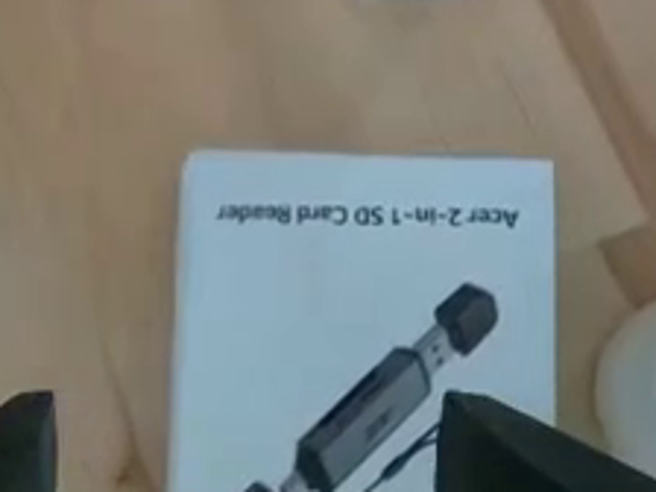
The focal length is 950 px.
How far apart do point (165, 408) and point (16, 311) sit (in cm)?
4.4

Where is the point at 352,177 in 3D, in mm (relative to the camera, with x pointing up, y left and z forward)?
(16, -5, 224)

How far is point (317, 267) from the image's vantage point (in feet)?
0.717

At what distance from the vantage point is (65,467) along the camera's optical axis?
0.220m

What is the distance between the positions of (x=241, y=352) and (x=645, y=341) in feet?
0.280

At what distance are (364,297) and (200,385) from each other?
42mm

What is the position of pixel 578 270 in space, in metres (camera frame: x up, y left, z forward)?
(-0.006, -0.057, 0.236)

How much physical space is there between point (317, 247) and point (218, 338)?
0.031m

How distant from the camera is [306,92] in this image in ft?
0.791

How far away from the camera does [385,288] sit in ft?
0.716

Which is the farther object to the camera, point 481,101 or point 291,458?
point 481,101

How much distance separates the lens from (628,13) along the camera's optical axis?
249 millimetres

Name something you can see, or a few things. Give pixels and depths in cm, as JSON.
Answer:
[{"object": "white printed card", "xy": [355, 417], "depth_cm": 21.2}]

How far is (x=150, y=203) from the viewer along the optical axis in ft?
0.767

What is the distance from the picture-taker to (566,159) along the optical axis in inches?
9.49

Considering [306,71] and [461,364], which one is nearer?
[461,364]

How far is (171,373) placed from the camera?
0.225m
